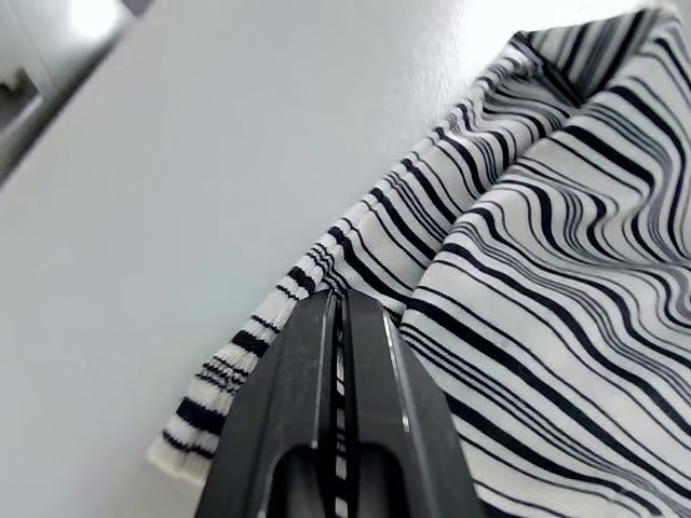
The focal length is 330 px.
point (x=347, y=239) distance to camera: 10 cm
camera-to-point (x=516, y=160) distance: 12 cm
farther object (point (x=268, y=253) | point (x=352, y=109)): Point (x=352, y=109)
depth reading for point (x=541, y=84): 13 cm
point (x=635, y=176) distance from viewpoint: 11 cm
